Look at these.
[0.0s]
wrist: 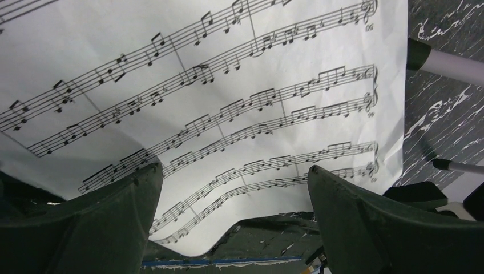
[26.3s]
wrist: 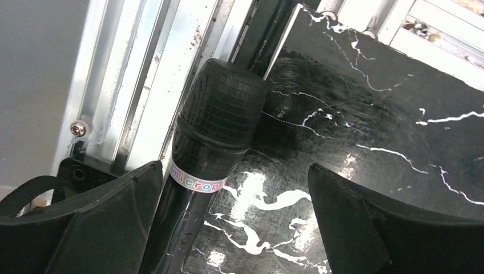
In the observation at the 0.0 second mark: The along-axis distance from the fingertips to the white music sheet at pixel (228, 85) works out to 0.026 meters.
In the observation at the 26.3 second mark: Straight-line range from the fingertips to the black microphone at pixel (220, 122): 0.035 meters.
